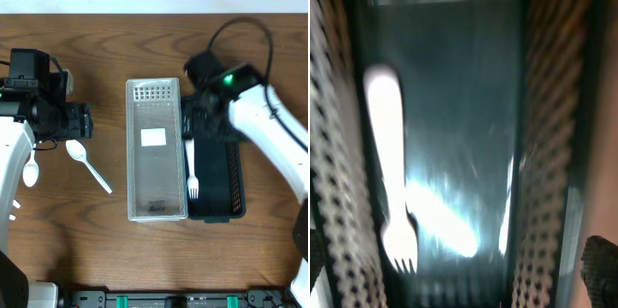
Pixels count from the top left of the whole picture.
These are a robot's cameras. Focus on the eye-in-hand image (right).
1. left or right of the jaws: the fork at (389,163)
left
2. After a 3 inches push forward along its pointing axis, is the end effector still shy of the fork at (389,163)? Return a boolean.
True
